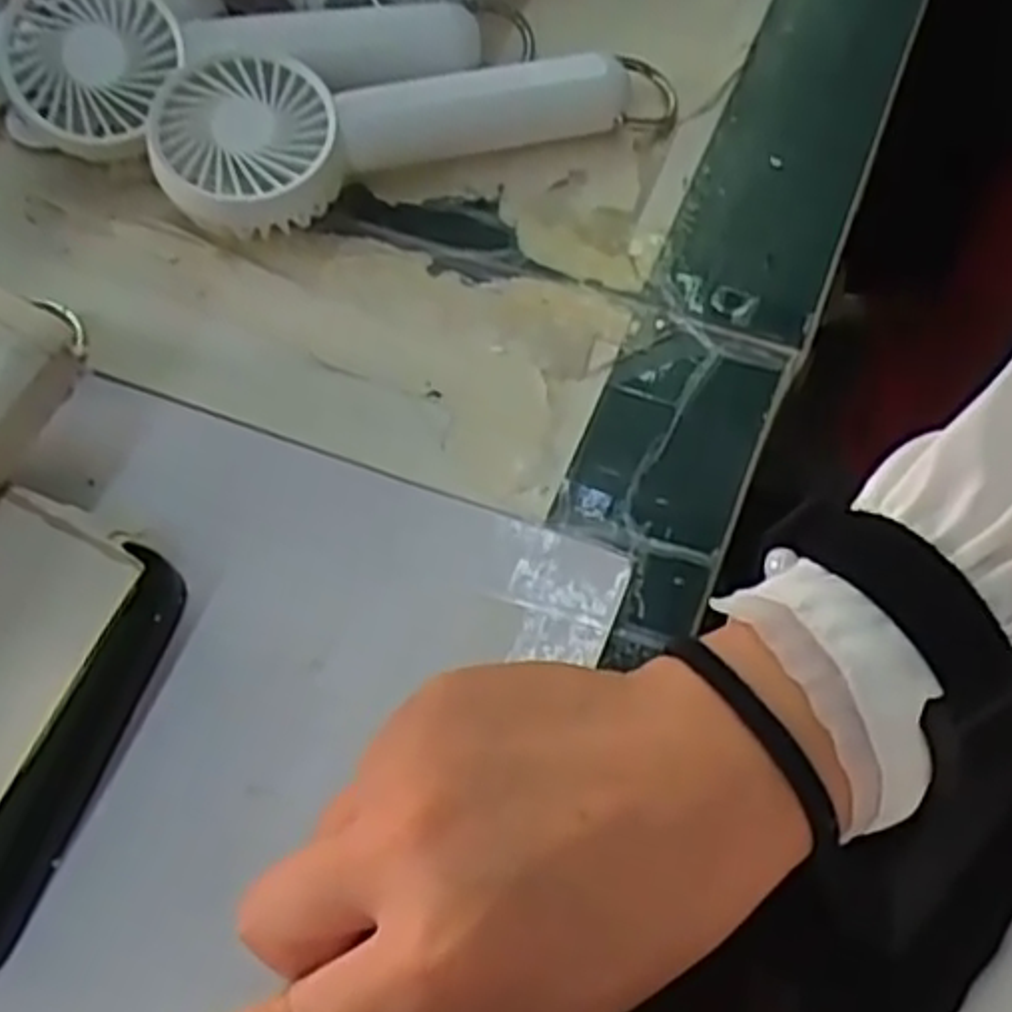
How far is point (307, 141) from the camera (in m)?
0.346
